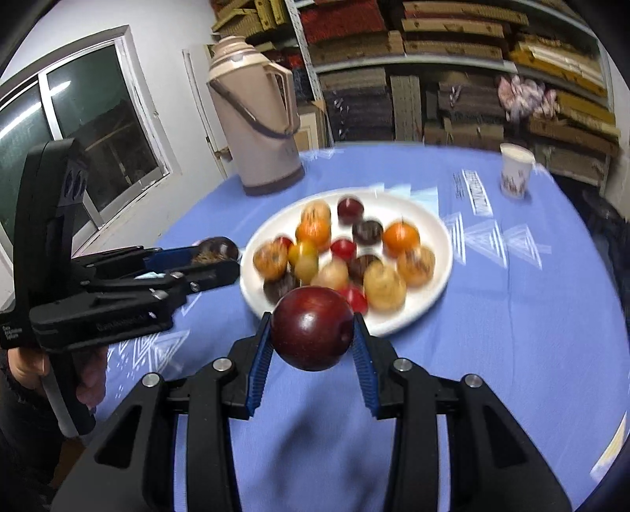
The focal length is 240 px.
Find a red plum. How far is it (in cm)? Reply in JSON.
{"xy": [312, 328], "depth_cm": 10.2}
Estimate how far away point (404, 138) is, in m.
1.201
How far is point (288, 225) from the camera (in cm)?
36.8
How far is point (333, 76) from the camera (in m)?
1.097
